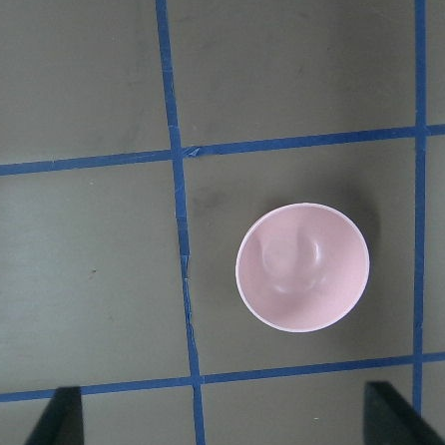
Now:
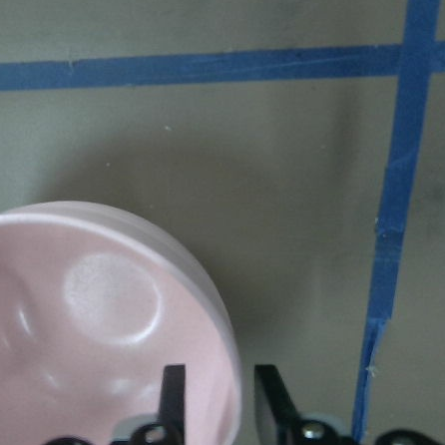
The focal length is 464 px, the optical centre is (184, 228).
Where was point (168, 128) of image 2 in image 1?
[91, 183]
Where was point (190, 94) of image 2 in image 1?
[99, 170]
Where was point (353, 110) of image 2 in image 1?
[159, 172]
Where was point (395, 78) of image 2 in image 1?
[170, 160]
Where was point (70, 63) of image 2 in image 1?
[52, 161]
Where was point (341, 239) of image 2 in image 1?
[163, 222]
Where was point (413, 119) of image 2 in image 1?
[180, 174]
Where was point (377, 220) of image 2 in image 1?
[175, 212]
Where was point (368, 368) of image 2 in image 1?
[185, 280]
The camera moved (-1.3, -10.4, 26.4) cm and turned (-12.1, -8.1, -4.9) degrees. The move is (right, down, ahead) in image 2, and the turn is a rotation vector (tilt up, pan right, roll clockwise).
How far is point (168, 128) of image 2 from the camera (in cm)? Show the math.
In image 1: (91, 183)
Lens distortion: small
Corrected for the turn = (91, 183) rotated by (12.1, 8.1, 4.9) degrees = (164, 77)
Disparity in y = 77 − 128 = -51 px
Pixels from centre = 77 − 228 = -151 px
Depth = (focal length × move down − pixels from centre × move ahead) / disparity = (464 × (-10.4) − (-151) × 26.4) / (-51) = (-4825.6 − (-3986.4)) / (-51) = -839.2 / (-51) = 16.5 cm
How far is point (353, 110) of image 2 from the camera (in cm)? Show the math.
In image 1: (159, 172)
Lens distortion: small
Corrected for the turn = (159, 172) rotated by (12.1, 8.1, 4.9) degrees = (235, 69)
Disparity in x = 235 − 353 = -118 px
Pixels from centre = 235 − 184 = 51 px
Depth = (focal length × move right − pixels from centre × move ahead) / disparity = (464 × (-1.3) − 51 × 26.4) / (-118) = (-603.2 − 1346.4) / (-118) = -1949.6 / (-118) = 16.5 cm
